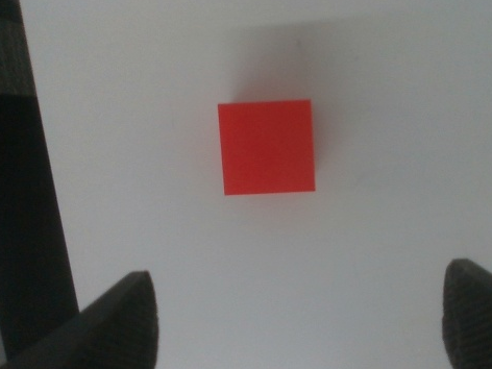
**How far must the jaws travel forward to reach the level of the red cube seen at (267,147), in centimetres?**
13.5 centimetres

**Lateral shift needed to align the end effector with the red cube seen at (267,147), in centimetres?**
left: 1.5 centimetres

